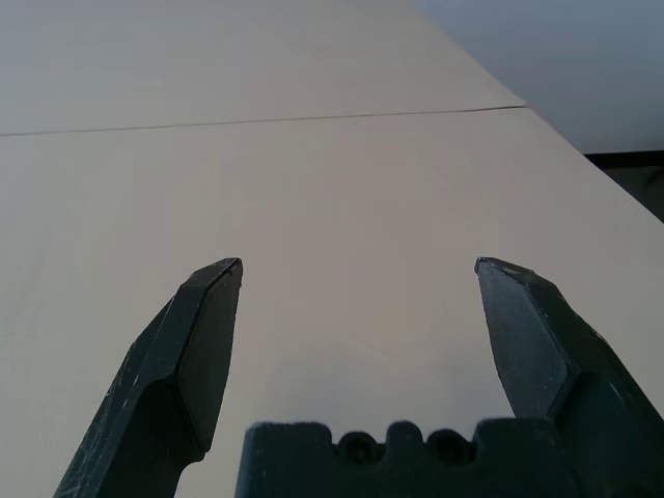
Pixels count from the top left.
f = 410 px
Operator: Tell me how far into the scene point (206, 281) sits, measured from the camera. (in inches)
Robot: 3.8 inches
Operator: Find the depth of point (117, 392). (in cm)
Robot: 7.1 centimeters
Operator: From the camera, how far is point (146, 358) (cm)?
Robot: 7.7 centimeters
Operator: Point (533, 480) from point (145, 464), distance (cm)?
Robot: 6.2 centimeters
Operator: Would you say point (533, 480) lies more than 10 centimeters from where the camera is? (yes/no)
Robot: no
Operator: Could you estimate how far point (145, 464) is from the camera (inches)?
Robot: 2.8 inches
